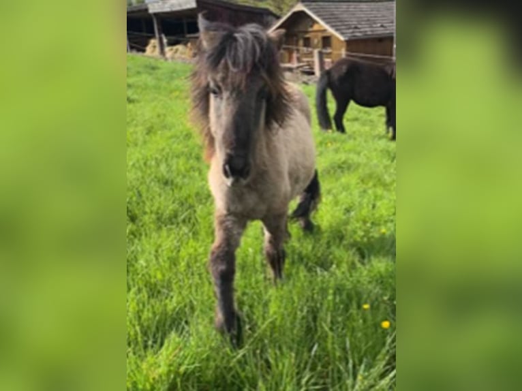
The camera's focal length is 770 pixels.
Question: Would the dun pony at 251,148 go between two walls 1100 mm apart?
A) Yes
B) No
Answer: A

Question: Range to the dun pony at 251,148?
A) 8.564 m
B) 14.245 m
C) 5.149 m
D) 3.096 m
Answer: D

